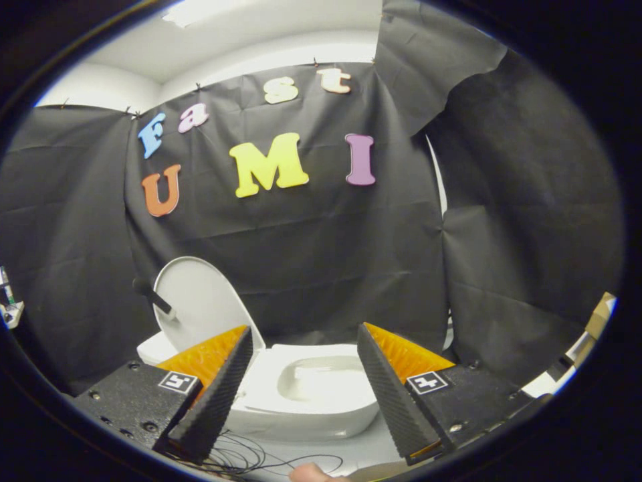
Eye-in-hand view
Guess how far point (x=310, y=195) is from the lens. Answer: about 106.1 cm
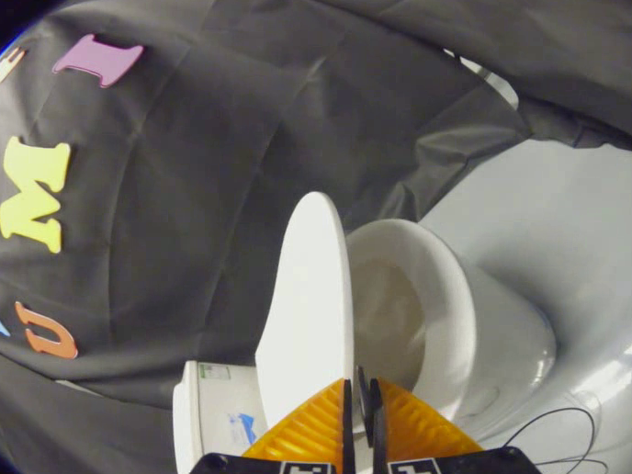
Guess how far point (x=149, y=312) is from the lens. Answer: about 97.0 cm
